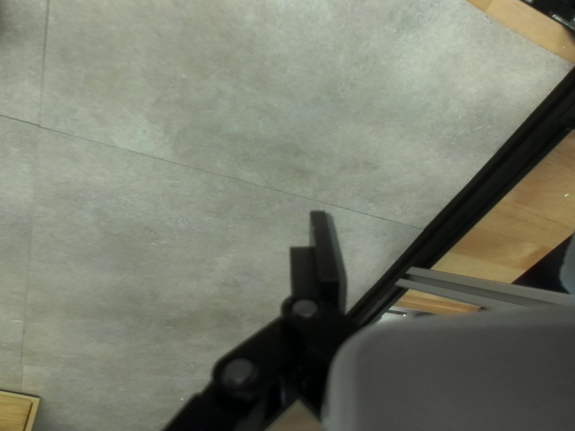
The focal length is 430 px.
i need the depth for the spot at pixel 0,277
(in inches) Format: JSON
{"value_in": 14.3}
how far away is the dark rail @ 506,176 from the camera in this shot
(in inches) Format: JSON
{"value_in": 12.7}
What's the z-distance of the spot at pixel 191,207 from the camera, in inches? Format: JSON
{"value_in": 13.0}
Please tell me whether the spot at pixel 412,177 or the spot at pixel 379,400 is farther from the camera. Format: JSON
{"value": "spot at pixel 412,177"}
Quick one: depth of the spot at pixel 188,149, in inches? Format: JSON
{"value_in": 11.6}
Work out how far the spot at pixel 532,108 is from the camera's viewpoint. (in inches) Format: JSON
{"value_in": 11.8}
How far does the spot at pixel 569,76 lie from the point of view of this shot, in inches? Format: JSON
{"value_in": 11.1}
